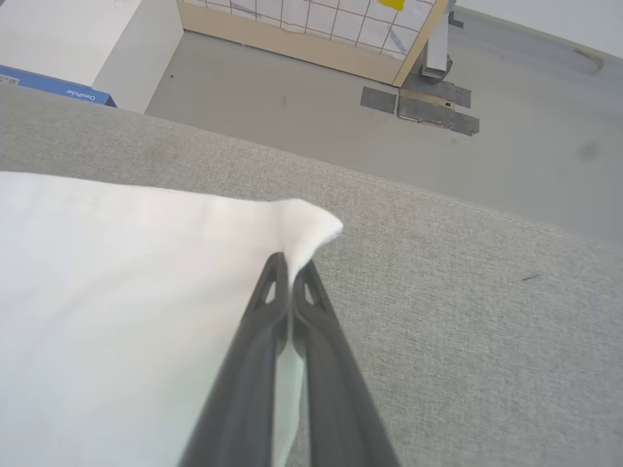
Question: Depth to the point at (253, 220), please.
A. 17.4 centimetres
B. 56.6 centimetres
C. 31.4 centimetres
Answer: A

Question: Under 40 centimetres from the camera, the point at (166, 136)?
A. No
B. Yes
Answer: B

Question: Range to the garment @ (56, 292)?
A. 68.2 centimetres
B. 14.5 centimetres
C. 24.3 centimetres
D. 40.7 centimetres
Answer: B

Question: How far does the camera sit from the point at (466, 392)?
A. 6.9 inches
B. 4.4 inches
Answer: A

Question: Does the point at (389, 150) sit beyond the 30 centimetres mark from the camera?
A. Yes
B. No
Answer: A

